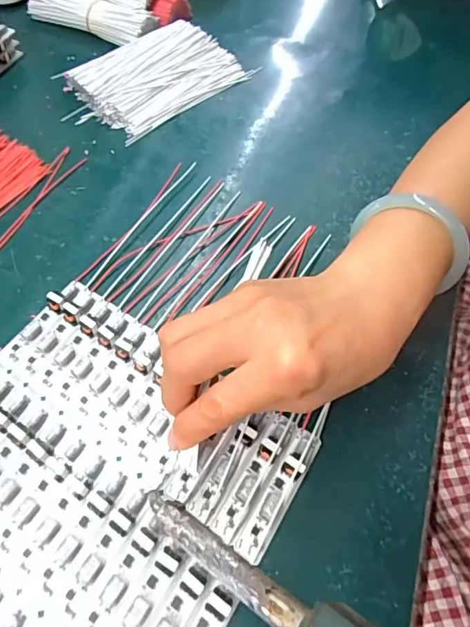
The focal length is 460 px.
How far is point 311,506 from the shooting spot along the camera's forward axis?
0.268 meters

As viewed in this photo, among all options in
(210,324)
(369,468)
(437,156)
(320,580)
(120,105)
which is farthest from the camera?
(120,105)

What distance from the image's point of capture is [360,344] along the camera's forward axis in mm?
228

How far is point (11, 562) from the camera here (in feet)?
0.776

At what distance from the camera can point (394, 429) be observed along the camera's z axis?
29.3cm

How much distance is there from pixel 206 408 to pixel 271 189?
21.4cm

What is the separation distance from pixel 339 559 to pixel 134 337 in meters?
0.166

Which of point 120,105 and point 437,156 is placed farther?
point 120,105

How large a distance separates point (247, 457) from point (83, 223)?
0.680ft

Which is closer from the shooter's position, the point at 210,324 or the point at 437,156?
the point at 210,324

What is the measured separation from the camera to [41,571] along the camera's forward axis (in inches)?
9.31

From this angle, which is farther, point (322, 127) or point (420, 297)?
point (322, 127)

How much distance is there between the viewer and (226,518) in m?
0.258

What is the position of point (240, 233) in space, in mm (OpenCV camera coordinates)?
(3, -63, 353)

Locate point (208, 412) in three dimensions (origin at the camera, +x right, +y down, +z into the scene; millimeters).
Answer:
(-14, 45, 226)

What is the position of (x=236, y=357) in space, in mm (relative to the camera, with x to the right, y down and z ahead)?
(-1, 19, 222)

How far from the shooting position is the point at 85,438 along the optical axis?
0.880 ft

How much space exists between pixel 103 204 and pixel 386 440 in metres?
0.259

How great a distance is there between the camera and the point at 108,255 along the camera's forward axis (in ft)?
1.086

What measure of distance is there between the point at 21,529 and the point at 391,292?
0.751ft

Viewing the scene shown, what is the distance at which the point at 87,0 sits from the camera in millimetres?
445

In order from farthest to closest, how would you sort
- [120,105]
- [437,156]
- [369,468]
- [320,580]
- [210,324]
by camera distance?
[120,105]
[437,156]
[369,468]
[320,580]
[210,324]

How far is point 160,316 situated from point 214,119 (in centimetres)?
21.4
